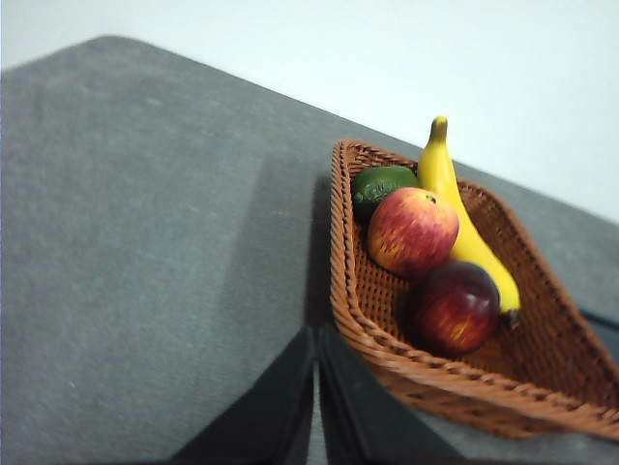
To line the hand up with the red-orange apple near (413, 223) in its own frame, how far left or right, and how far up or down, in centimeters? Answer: Move 7.3 centimeters to the right and 4.0 centimeters down.
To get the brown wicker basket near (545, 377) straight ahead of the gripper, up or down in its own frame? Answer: Move the gripper down.
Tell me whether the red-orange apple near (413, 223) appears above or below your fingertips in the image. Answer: In the image, the red-orange apple near (413, 223) is above the fingertips.
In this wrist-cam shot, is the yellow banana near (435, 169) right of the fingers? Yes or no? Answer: yes
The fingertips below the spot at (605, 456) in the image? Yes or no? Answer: No.
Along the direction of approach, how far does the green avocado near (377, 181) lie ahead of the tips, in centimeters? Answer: Approximately 28.6 centimeters.
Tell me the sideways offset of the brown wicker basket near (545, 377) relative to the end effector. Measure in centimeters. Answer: Best guess: 15.7 centimeters to the right.
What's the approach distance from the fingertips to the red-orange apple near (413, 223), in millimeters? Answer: Around 213 millimeters to go.
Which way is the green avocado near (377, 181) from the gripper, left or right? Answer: Hmm, right.
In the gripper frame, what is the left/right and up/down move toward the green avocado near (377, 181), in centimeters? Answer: To center the green avocado near (377, 181) on the tool axis, the gripper moves 5.5 centimeters to the right and 2.5 centimeters down.
